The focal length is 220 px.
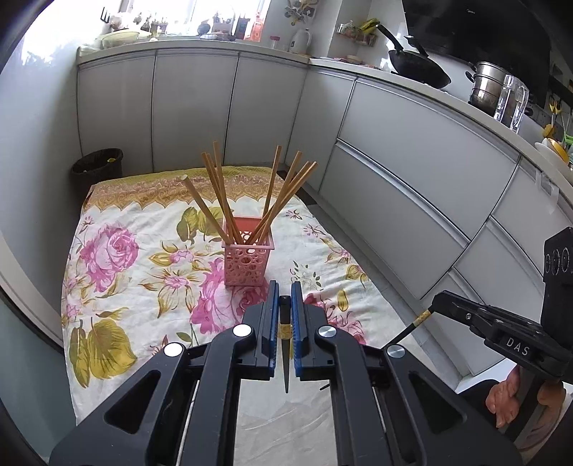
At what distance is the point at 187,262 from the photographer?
387mm

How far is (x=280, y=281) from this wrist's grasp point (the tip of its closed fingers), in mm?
280

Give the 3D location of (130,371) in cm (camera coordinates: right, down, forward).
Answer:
(-21.9, 19.2, 20.7)

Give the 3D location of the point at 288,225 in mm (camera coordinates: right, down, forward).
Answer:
(6, -23, 535)

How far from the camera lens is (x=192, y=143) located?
1.004 metres

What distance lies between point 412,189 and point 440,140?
0.210 m

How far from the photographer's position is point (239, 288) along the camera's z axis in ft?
1.231

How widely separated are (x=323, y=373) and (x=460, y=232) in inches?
28.73

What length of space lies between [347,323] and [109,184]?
27.83 inches

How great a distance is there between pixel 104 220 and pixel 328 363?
1.805ft

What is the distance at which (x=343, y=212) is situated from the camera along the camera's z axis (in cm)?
102.4

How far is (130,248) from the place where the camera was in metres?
0.365

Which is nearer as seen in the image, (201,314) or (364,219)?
(201,314)

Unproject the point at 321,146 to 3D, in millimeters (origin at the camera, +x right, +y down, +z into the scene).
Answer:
(180, -451, 1061)

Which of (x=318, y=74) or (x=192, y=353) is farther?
(x=318, y=74)

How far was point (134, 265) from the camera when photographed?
1.127 feet

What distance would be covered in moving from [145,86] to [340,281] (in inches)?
42.84

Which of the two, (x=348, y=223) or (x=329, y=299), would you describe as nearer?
(x=329, y=299)

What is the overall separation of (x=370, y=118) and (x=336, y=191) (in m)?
0.392

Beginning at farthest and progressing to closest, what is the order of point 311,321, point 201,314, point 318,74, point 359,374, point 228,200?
point 318,74 → point 228,200 → point 201,314 → point 311,321 → point 359,374

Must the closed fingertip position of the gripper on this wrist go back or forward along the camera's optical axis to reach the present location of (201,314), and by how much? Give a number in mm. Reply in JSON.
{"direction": "forward", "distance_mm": 187}

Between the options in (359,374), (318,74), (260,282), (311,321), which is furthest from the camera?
(318,74)

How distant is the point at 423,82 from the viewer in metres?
0.681

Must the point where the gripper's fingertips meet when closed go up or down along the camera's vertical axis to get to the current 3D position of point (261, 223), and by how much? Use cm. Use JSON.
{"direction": "up", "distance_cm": 5.4}

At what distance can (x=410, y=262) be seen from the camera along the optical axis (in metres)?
0.741

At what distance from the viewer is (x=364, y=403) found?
4.4cm

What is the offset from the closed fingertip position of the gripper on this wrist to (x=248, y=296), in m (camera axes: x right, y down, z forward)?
(-0.065, 0.071, 0.236)
